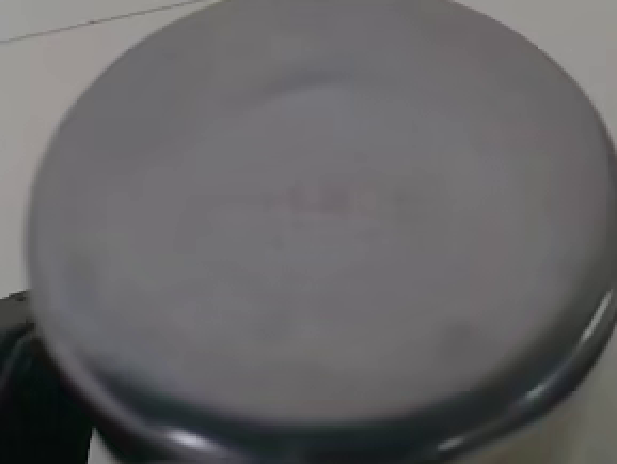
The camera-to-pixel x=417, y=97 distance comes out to 7 centimeters.
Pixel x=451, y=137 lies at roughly 7 centimeters from the camera.
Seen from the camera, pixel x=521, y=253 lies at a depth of 7 centimeters.
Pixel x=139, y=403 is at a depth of 6 centimeters.
